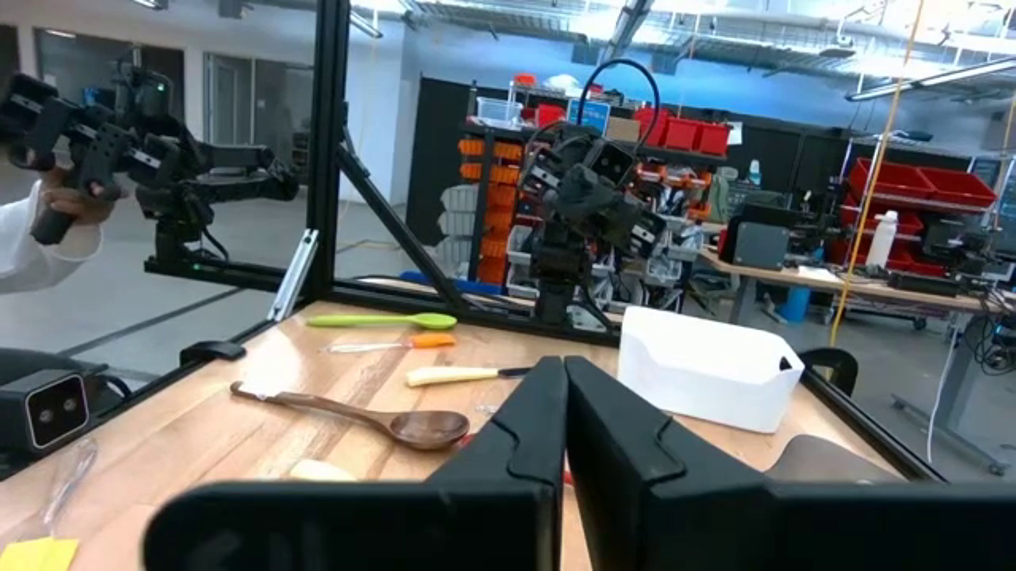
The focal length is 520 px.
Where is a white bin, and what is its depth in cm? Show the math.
Position in the image: (710, 386)
Endpoints: (621, 350), (793, 388)
Apparent size = √((793 − 621)² + (388 − 350)²) = 176 px
Actual size ≈ 17.6 cm
Distance = focal length × actual size ÷ apparent size = 520 × 17.6 ÷ 176 = 52.0 cm
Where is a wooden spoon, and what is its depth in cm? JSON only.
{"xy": [424, 429], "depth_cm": 44.8}
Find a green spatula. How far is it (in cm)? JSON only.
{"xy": [429, 319], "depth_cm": 73.8}
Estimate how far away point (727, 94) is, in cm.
477.2
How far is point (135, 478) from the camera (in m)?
0.359
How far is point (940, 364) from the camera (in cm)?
371.4
